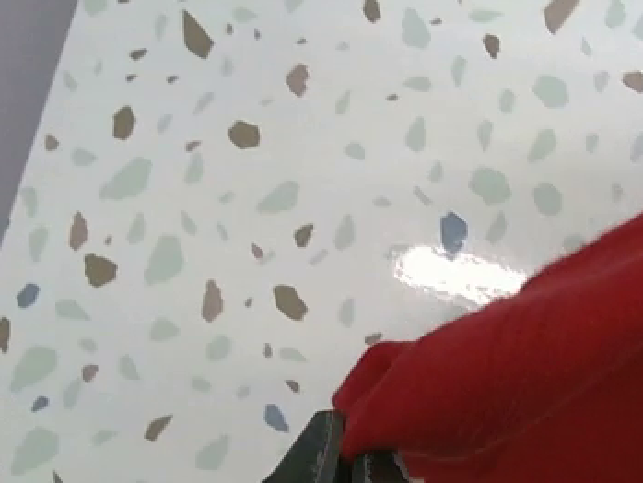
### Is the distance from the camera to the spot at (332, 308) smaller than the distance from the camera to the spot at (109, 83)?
Yes.

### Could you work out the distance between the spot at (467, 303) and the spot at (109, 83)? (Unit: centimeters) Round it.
24

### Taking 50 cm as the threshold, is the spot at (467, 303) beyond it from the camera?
No.

